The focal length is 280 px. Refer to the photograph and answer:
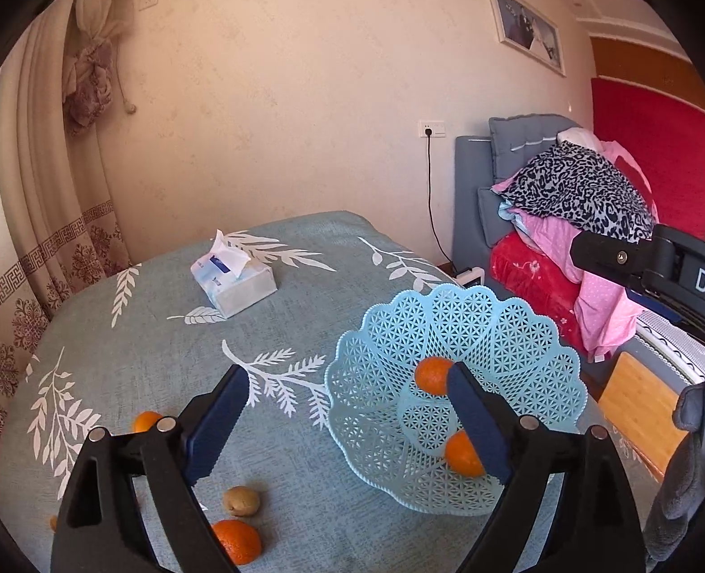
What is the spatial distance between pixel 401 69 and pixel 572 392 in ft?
4.687

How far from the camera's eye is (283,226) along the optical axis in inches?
21.06

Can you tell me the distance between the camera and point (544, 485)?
0.135 feet

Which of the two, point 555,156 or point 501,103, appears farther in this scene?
point 501,103

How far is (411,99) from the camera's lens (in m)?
1.118

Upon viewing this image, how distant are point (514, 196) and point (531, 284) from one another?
45.2 centimetres

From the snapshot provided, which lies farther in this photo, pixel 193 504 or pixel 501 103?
pixel 501 103

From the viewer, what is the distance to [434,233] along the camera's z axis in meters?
1.554

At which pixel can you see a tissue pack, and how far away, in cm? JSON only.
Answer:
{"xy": [233, 285], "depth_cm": 33.8}

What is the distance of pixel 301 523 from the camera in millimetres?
145

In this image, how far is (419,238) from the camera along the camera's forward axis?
4.994 ft

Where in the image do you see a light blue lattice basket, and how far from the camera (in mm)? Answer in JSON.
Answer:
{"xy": [507, 335], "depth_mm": 243}

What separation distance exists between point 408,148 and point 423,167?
0.448ft

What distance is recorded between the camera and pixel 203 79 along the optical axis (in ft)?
2.411

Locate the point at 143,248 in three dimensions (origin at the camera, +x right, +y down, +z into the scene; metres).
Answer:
(-0.889, -0.166, 0.926)

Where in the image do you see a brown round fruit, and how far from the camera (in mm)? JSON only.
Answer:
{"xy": [242, 500], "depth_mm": 143}

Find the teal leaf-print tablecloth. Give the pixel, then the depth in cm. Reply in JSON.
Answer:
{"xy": [125, 353], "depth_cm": 28.6}

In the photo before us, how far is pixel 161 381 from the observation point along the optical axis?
0.255 m

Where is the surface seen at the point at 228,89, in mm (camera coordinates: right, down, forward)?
(-481, -780, 802)

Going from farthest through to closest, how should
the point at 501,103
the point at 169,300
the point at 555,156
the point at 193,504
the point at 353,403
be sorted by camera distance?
the point at 501,103 → the point at 555,156 → the point at 169,300 → the point at 353,403 → the point at 193,504

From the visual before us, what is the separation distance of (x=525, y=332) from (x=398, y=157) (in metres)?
1.220
